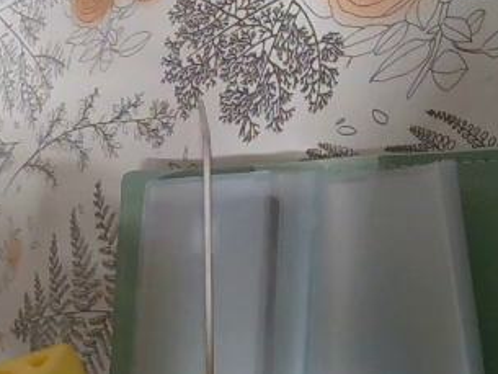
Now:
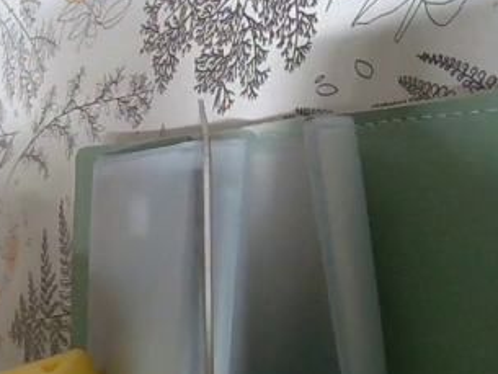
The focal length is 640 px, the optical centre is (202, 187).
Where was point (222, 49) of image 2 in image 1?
[247, 88]
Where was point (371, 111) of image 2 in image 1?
[387, 151]
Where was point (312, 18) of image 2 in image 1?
[334, 72]
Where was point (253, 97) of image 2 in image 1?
[278, 131]
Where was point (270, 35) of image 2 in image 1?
[294, 80]
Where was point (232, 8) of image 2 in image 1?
[257, 54]
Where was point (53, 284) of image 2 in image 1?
[63, 285]
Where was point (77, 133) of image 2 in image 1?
[91, 148]
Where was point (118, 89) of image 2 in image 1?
[137, 112]
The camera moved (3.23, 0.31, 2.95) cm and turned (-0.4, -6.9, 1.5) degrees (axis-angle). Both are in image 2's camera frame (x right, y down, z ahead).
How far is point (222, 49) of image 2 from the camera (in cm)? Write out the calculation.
Match in image 1: (247, 88)
Lens distortion: small
Corrected for the turn = (247, 88) rotated by (0.4, 6.9, -1.5) degrees = (323, 80)
Parallax in x = 323 - 222 = 101 px
Pixels from centre = 323 - 202 = 121 px
Depth = (focal length * move right - pixels from centre * move ahead) / parallax = (640 * 3.23 - 121 * 2.95) / 101 = (2067.2 - 356.95) / 101 = 1710.25 / 101 = 16.9 cm
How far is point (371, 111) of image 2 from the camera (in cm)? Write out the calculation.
Match in image 1: (387, 151)
Lens distortion: small
Corrected for the turn = (387, 151) rotated by (0.4, 6.9, -1.5) degrees = (473, 139)
Parallax in x = 473 - 371 = 102 px
Pixels from centre = 473 - 202 = 271 px
Depth = (focal length * move right - pixels from centre * move ahead) / parallax = (640 * 3.23 - 271 * 2.95) / 102 = (2067.2 - 799.45) / 102 = 1267.75 / 102 = 12.4 cm
